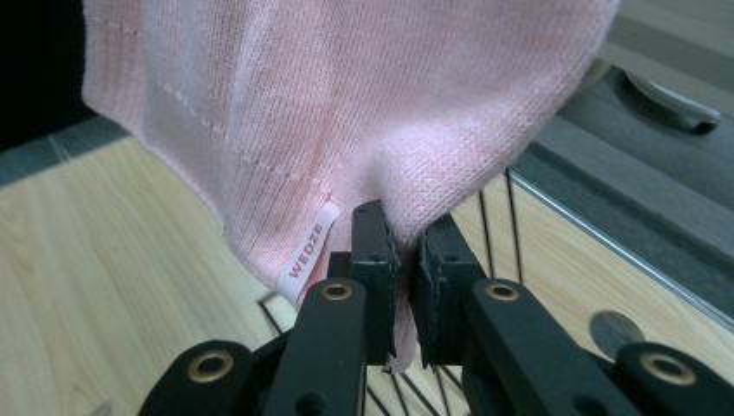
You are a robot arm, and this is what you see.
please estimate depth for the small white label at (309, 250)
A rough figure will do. around 14 cm
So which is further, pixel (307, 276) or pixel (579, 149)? pixel (579, 149)
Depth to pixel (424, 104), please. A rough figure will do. around 11 cm
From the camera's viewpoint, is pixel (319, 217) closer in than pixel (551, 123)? yep
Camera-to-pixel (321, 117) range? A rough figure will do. around 14 cm
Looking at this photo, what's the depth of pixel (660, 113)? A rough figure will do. around 150 cm
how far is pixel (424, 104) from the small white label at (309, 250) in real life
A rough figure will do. around 7 cm
